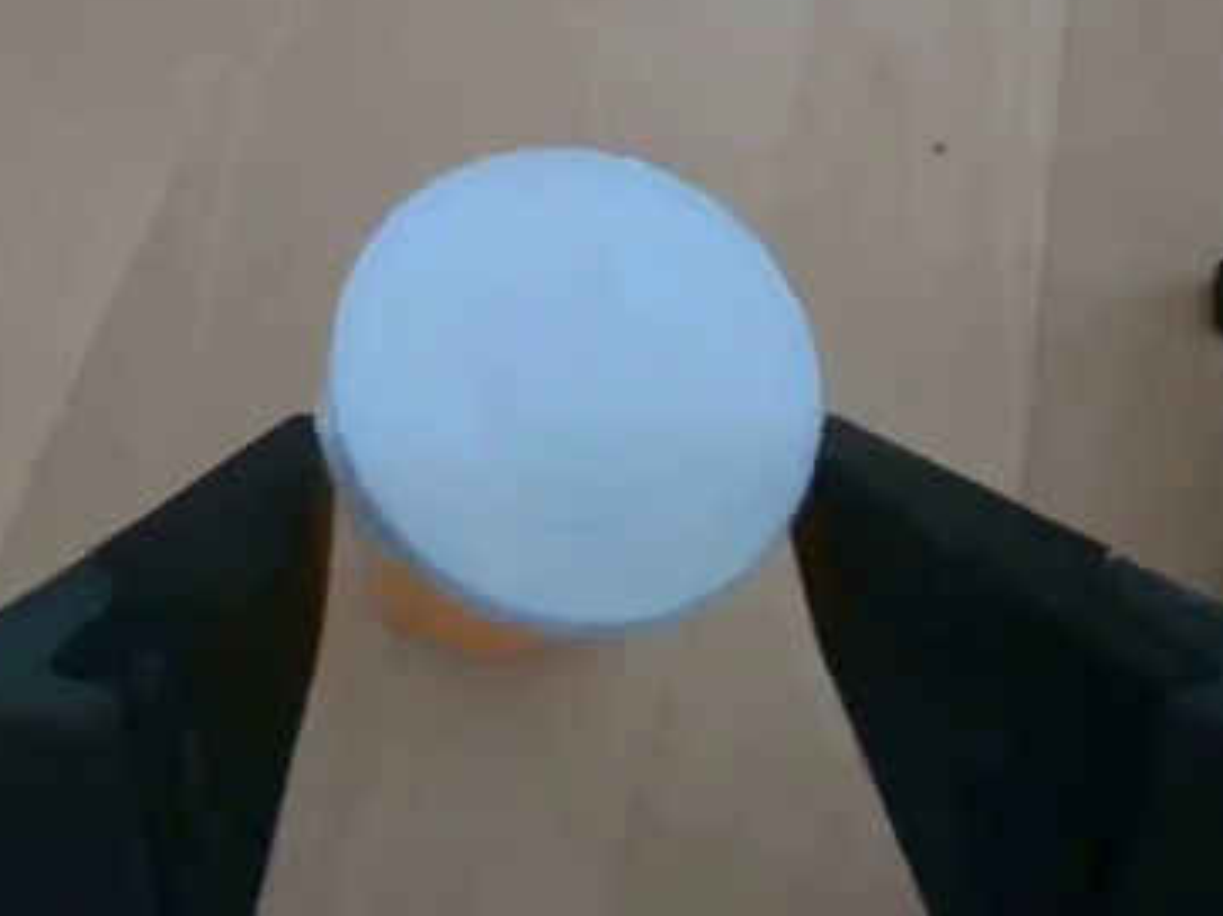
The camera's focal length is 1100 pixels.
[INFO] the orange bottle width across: 0.044 meters.
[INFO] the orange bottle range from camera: 0.092 meters.
